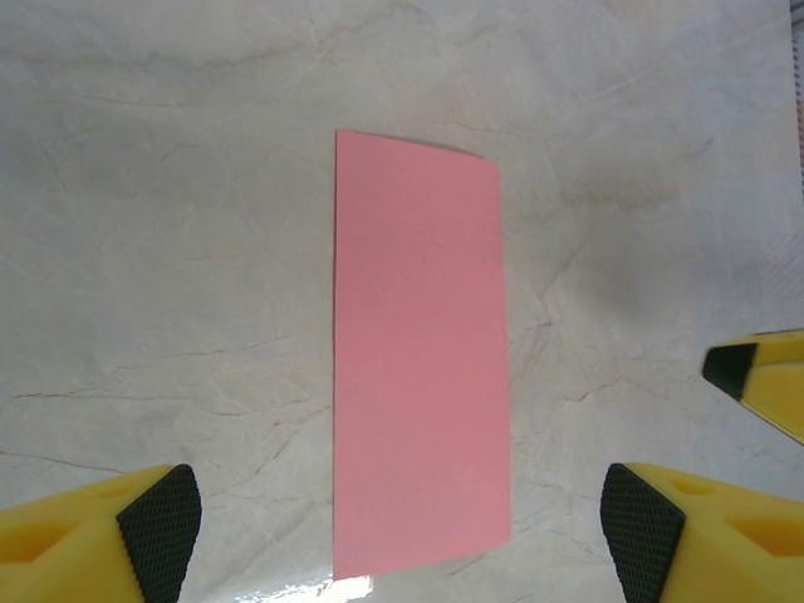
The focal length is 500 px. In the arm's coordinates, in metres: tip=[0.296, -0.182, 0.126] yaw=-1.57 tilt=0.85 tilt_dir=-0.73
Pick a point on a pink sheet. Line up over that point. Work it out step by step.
Pink sheet: pixel (422, 455)
Where the gripper would land: (219, 435)
Error right in the image ≈ 0.093 m
Error up in the image ≈ -0.016 m
Image right, in the arm's axes = (cos(yaw), sin(yaw)) = (cos(-1.57), sin(-1.57)) = (0.001, -1.000)
Image up, in the arm's axes = (-sin(yaw), cos(yaw)) = (1.000, 0.001)
Move = error right × image right + error up × image up = 0.093 × (0.001, -1.000) + (-0.016) × (1.000, 0.001) = (-0.016, -0.093) m
Target = tip + move = (0.296, -0.182) + (-0.016, -0.093) = (0.280, -0.275) m
Length of the move = √((-0.016)² + (-0.093)²) = 0.094 m
Lined up to begin with (within 0.02 m)? 0.094 ≥ 0.02, so no
